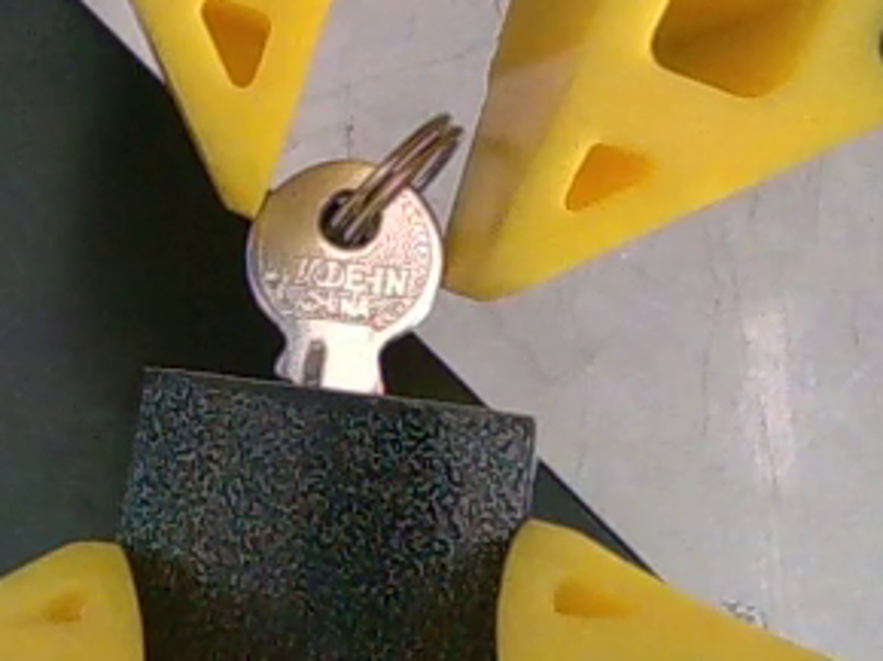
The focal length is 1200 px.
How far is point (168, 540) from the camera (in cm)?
8.8
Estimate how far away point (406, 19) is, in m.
0.357
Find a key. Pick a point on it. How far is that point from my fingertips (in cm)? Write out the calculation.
Where the fingertips would meet: at (321, 618), depth ≈ 9.3 cm
Key: at (339, 306), depth ≈ 9.8 cm
Ahead = object depth - fingertip depth = 9.8 - 9.3 = 0.5 cm
Right of the fingertips ≈ 0.1 cm
Down from the fingertips ≈ -2.4 cm
Total distance = √(ahead² + right² + down²) = √(0.5² + 0.1² + (-2.4)²) = 2.5 cm
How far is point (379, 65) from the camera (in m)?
0.348
